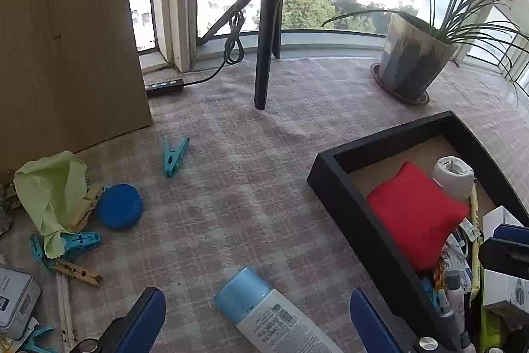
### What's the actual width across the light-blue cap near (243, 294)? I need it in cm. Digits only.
3.0

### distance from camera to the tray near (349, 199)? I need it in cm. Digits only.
24.2

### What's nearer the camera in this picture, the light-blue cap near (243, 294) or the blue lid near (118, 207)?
light-blue cap

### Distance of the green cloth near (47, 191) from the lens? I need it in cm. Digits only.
21.2

